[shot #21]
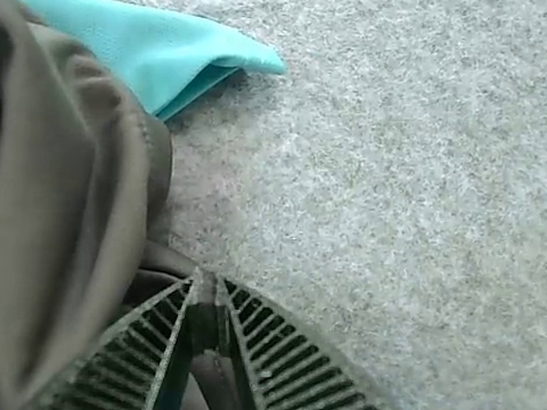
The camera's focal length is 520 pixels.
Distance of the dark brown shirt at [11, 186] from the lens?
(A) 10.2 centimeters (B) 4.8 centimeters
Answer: A
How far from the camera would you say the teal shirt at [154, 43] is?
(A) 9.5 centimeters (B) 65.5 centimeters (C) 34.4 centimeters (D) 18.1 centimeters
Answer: D
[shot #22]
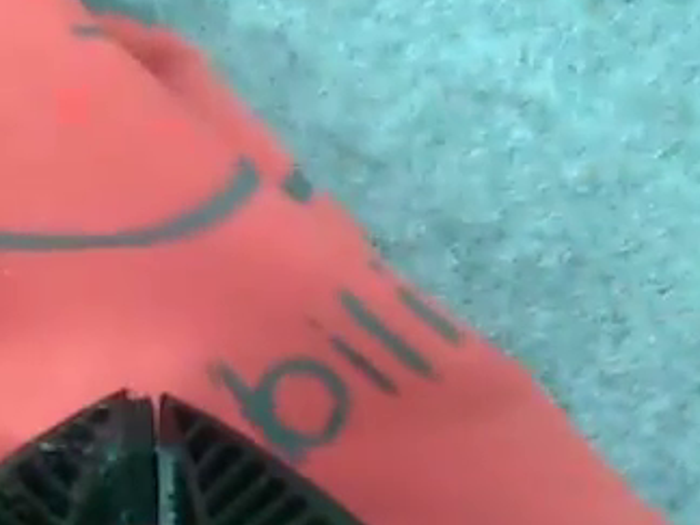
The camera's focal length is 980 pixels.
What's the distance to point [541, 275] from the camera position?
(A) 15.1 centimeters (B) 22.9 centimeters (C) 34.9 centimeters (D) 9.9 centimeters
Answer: A
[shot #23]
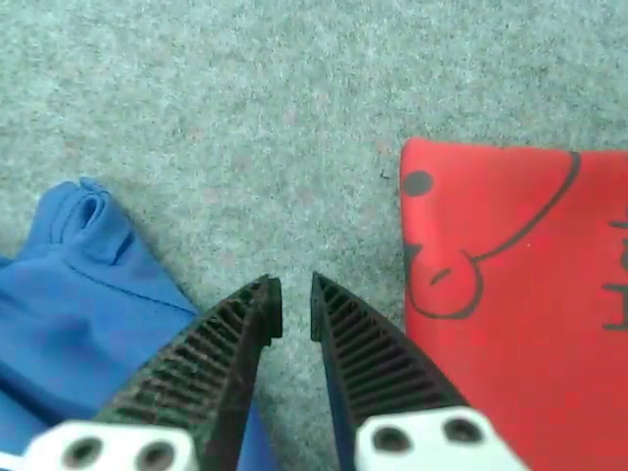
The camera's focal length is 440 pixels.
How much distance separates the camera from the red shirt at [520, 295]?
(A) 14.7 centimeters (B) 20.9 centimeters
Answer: A
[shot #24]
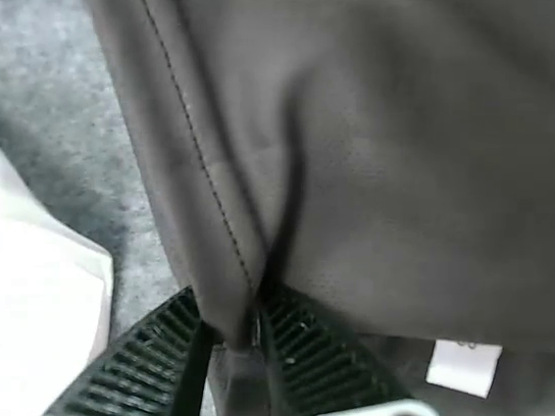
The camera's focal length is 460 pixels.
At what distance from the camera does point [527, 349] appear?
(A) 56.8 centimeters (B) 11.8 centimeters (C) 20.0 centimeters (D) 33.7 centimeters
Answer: B
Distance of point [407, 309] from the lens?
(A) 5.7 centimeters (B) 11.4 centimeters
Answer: B
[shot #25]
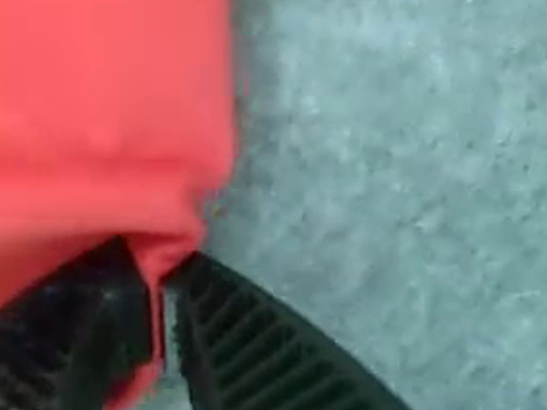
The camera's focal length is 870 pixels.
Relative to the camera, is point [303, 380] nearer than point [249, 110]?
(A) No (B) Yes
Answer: B
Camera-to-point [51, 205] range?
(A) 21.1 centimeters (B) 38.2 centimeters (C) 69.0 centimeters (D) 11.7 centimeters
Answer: D
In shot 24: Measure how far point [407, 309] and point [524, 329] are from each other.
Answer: 2.9 centimeters
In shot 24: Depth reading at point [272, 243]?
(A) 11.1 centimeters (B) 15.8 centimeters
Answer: A
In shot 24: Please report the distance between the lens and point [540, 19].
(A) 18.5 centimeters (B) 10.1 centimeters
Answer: B
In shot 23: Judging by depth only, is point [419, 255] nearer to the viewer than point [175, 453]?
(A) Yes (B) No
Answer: B
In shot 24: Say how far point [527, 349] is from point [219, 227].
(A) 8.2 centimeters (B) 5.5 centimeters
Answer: A
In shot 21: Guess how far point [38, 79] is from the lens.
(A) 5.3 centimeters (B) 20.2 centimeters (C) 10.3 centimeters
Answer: C
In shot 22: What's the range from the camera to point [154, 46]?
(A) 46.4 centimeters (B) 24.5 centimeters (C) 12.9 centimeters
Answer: C
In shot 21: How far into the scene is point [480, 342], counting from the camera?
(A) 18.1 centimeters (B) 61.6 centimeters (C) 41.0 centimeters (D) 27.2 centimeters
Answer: A
